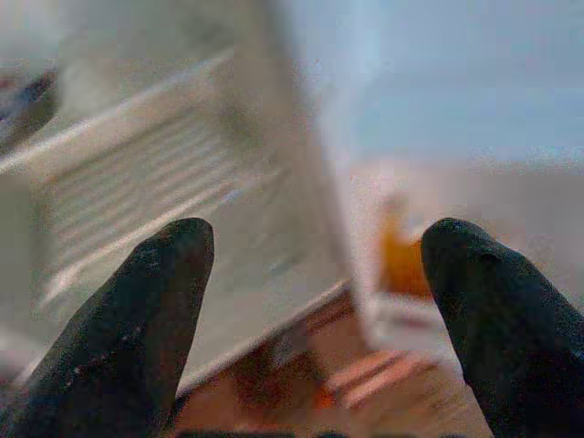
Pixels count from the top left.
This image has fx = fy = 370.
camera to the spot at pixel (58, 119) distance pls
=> ~39.0 centimeters.
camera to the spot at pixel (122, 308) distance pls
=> ~6.2 centimeters.
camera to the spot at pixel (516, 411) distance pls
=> ~6.4 centimeters.
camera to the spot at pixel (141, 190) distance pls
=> ~53.1 centimeters.
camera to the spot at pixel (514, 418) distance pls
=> ~6.5 centimeters.
